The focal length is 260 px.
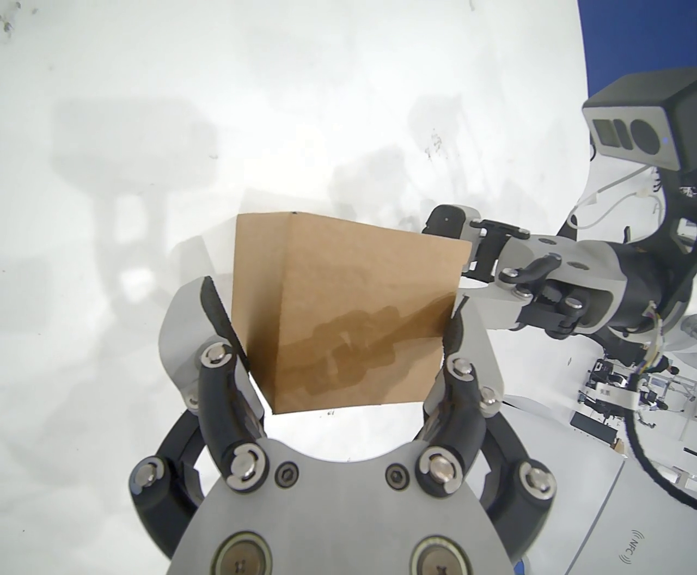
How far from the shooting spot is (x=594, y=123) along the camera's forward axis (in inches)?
5.09

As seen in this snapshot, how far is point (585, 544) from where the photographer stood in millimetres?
261

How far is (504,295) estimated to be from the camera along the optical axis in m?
0.143

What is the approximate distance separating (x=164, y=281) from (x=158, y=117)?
0.270ft

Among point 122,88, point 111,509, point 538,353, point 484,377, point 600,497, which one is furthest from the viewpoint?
point 538,353

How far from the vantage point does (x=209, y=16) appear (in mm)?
120

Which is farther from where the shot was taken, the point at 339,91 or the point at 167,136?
the point at 339,91

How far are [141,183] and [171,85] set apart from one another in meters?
0.051

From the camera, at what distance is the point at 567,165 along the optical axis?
0.401 m

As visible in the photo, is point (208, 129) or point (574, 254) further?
point (574, 254)

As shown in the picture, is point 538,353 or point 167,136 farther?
point 538,353

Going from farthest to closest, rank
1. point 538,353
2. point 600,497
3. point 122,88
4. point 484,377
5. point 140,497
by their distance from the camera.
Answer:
point 538,353 → point 600,497 → point 122,88 → point 484,377 → point 140,497

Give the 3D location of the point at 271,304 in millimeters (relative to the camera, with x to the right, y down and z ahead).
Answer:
(-26, 4, 101)

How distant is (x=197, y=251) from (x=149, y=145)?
5.6cm

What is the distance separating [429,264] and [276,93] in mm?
134

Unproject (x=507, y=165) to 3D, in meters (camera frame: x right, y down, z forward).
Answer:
(0.202, -0.155, 0.303)

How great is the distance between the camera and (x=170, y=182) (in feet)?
0.428

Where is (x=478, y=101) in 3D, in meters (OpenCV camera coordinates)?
(0.139, -0.193, 0.248)

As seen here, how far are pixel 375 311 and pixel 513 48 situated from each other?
35.9 cm

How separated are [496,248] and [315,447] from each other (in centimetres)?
22.7

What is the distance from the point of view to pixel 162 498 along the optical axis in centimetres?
6.3

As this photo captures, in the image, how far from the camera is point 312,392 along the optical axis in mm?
109

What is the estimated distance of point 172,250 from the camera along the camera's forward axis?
139mm
